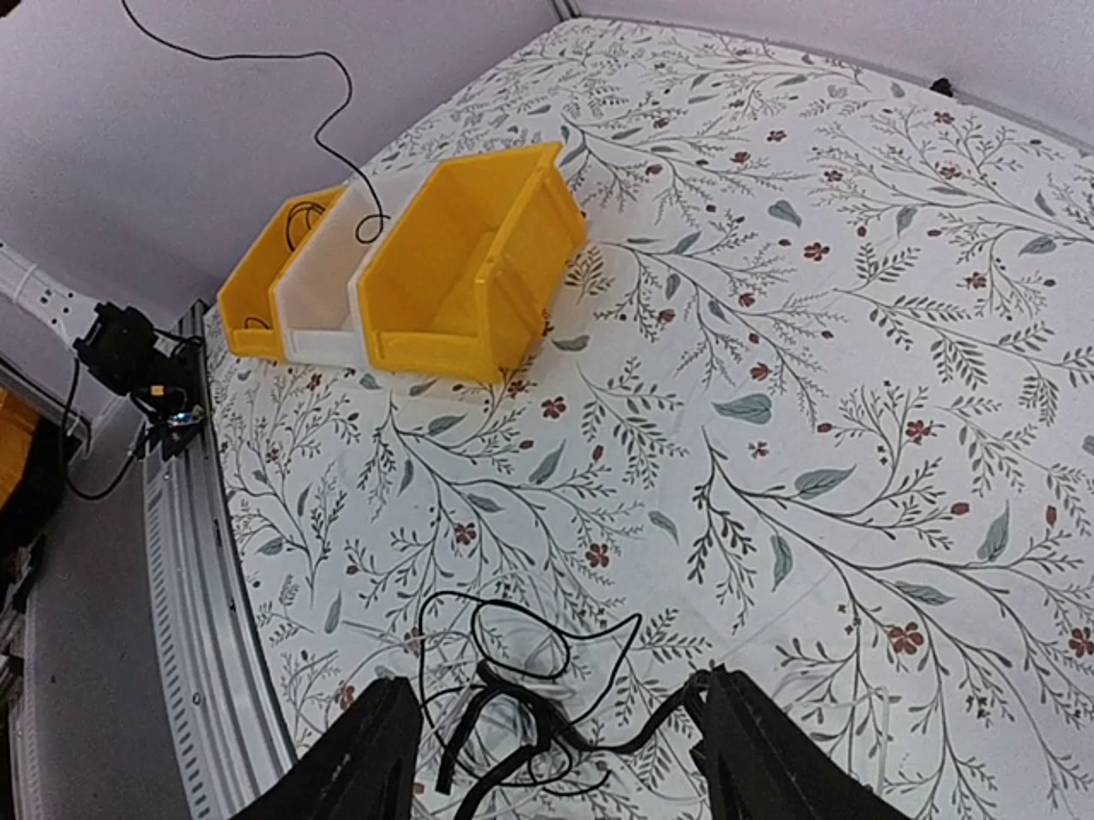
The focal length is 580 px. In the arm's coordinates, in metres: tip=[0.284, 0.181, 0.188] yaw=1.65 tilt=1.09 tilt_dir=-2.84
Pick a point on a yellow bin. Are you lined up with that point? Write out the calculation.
Yellow bin: pixel (457, 289)
Where the gripper would land if it went straight down: (715, 728)
Error right in the picture ~ -0.157 m
Error up in the picture ~ 0.340 m
Picture right, in the arm's axes = (cos(yaw), sin(yaw)) = (cos(1.65), sin(1.65)) = (-0.079, 0.997)
Picture up, in the arm's axes = (-sin(yaw), cos(yaw)) = (-0.997, -0.079)
Move = error right * picture right + error up * picture up = -0.157 * (-0.079, 0.997) + 0.340 * (-0.997, -0.079) = (-0.327, -0.183) m
Goal = tip + move = (0.284, 0.181) + (-0.327, -0.183) = (-0.043, -0.002) m
Length of the move = sqrt((-0.327)**2 + (-0.183)**2) = 0.375 m
Lined up (within 0.02 m)? 0.375 >= 0.02, so no
